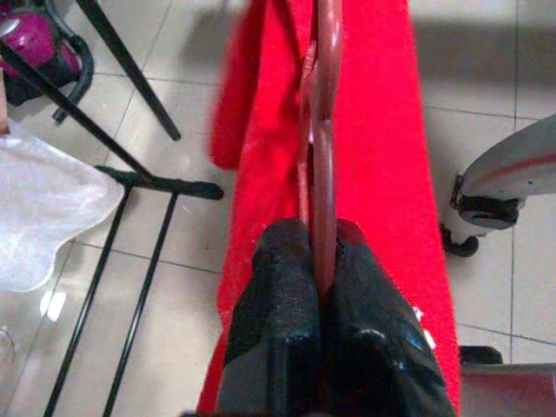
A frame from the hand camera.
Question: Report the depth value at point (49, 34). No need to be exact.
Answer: 98 centimetres.

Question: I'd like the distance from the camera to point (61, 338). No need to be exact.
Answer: 84 centimetres.

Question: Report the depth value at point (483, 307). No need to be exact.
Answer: 77 centimetres.

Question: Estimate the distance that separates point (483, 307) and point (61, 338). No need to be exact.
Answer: 98 centimetres.

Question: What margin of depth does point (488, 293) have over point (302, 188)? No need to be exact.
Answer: 68 centimetres.

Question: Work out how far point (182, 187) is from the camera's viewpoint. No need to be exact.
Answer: 91 centimetres.

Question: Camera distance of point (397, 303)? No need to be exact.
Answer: 6 centimetres.

